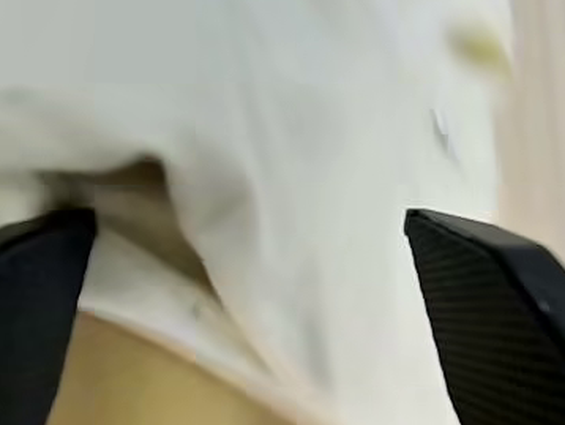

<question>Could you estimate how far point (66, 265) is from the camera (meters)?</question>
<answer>0.076 m</answer>
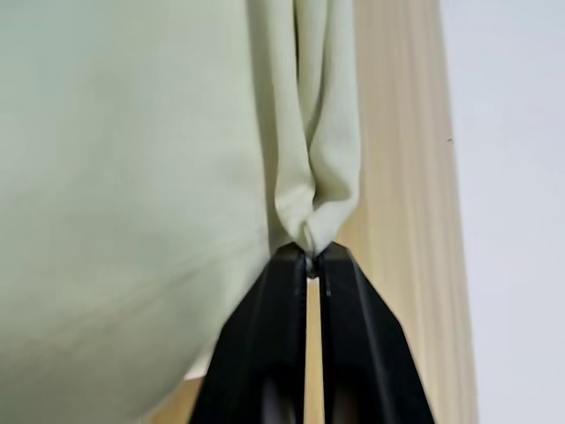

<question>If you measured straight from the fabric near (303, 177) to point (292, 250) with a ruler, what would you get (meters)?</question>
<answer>0.028 m</answer>
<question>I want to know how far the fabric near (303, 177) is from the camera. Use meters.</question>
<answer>0.093 m</answer>
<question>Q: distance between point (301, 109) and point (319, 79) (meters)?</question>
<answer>0.013 m</answer>
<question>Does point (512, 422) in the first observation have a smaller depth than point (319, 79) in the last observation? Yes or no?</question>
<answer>yes</answer>
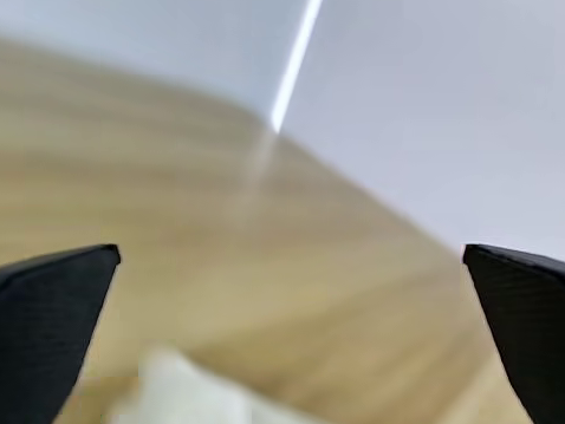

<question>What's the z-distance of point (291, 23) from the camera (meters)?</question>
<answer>0.775 m</answer>
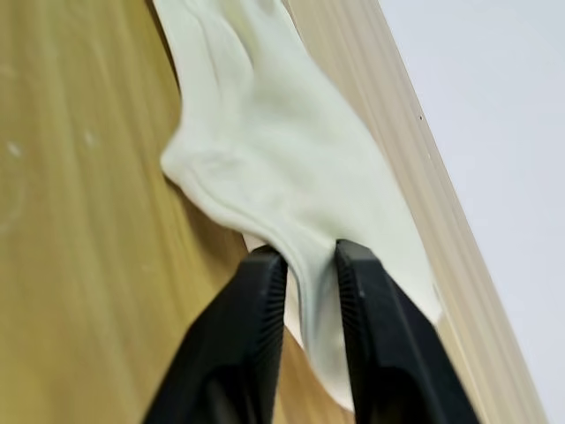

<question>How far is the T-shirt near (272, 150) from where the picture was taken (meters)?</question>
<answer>0.120 m</answer>
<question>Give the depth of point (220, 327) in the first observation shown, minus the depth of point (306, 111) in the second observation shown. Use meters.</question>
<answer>0.021 m</answer>
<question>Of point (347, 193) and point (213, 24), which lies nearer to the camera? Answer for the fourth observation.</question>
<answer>point (347, 193)</answer>
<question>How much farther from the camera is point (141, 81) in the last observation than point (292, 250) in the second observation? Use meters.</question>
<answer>0.042 m</answer>
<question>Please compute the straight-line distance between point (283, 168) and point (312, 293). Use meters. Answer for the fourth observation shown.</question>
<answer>0.057 m</answer>
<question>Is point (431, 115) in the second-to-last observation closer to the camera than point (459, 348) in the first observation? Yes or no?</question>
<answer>no</answer>
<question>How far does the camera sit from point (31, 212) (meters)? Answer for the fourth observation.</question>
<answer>0.085 m</answer>
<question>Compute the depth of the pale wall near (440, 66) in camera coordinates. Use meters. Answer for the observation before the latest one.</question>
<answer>0.637 m</answer>
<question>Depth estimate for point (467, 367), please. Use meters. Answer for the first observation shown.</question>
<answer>0.082 m</answer>
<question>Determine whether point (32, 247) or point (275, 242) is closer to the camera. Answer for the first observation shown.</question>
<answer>point (32, 247)</answer>
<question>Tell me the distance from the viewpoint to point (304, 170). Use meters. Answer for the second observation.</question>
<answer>0.093 m</answer>
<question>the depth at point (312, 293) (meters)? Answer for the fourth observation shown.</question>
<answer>0.083 m</answer>
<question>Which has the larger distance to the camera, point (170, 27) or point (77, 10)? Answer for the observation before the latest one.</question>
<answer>point (170, 27)</answer>
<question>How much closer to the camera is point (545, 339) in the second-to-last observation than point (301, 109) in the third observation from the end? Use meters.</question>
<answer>0.021 m</answer>
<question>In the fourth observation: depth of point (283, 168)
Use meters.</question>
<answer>0.115 m</answer>
